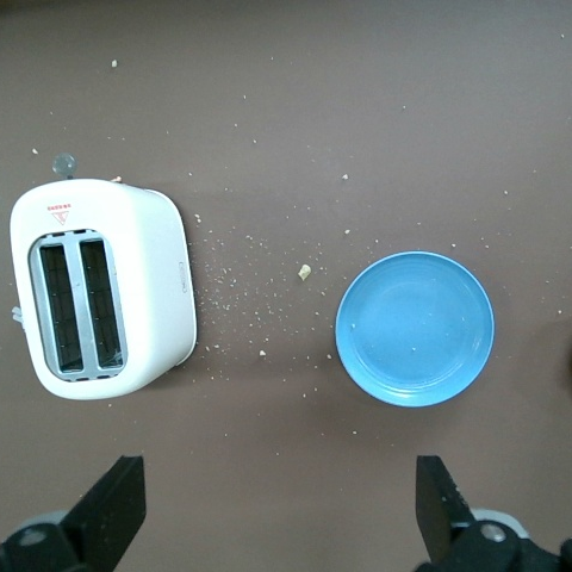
Question: Does the white toaster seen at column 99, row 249 appear on the left or right relative to the tool tip?
Answer: Left.

Question: From the gripper's perspective, how far above or below its aim is the white toaster? No need to be exact.
Answer: Up by 78 mm.

Question: Is the white toaster beyond where the jaws end up after a 600 mm advance along their pointing direction?
Answer: No.

